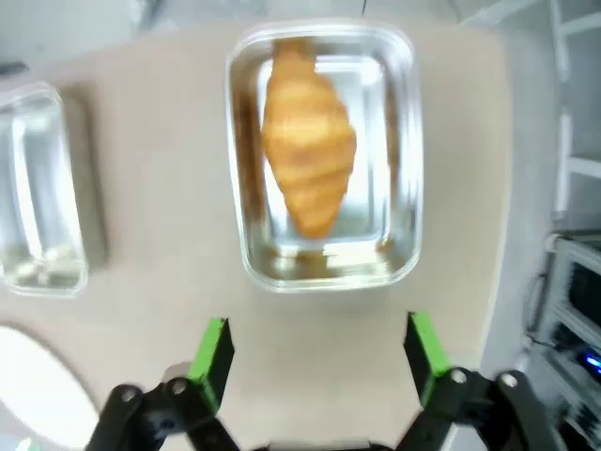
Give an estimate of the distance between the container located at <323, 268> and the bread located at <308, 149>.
0.095 metres
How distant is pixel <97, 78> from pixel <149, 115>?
0.070 metres
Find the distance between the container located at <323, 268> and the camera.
0.268 metres
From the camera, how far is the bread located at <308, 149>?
0.225 metres
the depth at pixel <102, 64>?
0.245 metres
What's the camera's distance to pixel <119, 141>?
0.266 metres
